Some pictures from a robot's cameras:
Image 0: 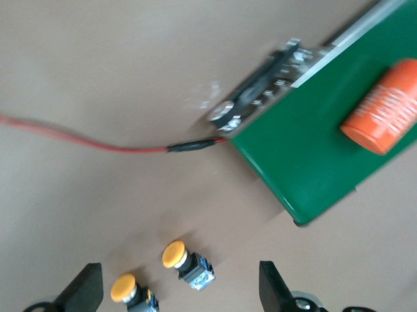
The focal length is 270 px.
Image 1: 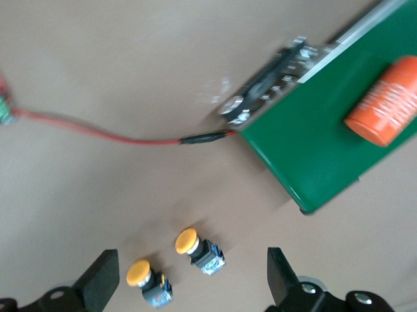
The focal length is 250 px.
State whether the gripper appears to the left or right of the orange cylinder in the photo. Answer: Left.
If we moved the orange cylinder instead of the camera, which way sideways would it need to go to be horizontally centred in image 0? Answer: Left.
